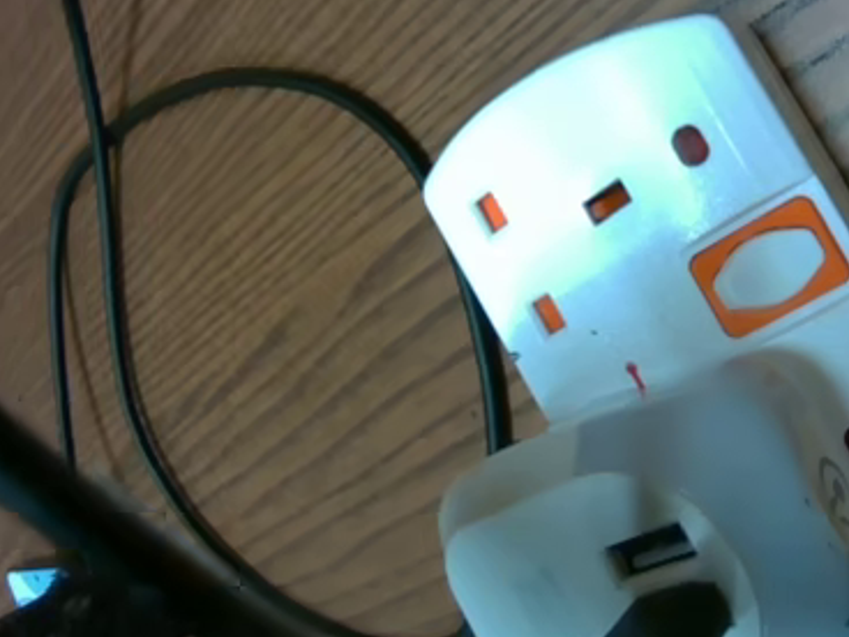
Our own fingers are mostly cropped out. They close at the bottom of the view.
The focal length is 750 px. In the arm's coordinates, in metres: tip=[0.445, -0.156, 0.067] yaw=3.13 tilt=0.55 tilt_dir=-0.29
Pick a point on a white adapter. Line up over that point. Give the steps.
White adapter: pixel (651, 497)
Where the gripper would land: (584, 548)
Error right in the picture ~ 0.010 m
Error up in the picture ~ 0.011 m
Picture right, in the arm's axes = (cos(yaw), sin(yaw)) = (cos(3.13), sin(3.13)) = (-1.000, 0.012)
Picture up, in the arm's axes = (-sin(yaw), cos(yaw)) = (-0.012, -1.000)
Move = error right * picture right + error up * picture up = 0.010 * (-1.000, 0.012) + 0.011 * (-0.012, -1.000) = (-0.010, -0.011) m
Goal = tip + move = (0.445, -0.156) + (-0.010, -0.011) = (0.435, -0.167) m
Length of the move = sqrt((-0.010)**2 + (-0.011)**2) = 0.015 m
Already lined up (within 0.02 m)? 0.015 < 0.02, so yes
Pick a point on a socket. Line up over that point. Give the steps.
Socket: pixel (630, 176)
Where the gripper would land: (584, 548)
Error right in the picture ~ -0.009 m (measured in the arm's xy plane; from this camera angle, the point appears right of the landing spot)
Error up in the picture ~ 0.050 m
Picture right, in the arm's axes = (cos(yaw), sin(yaw)) = (cos(3.13), sin(3.13)) = (-1.000, 0.012)
Picture up, in the arm's axes = (-sin(yaw), cos(yaw)) = (-0.012, -1.000)
Move = error right * picture right + error up * picture up = -0.009 * (-1.000, 0.012) + 0.050 * (-0.012, -1.000) = (0.008, -0.050) m
Goal = tip + move = (0.445, -0.156) + (0.008, -0.050) = (0.453, -0.206) m
Length of the move = sqrt(0.008**2 + (-0.050)**2) = 0.051 m
Already lined up (within 0.02 m)? 0.051 >= 0.02, so no
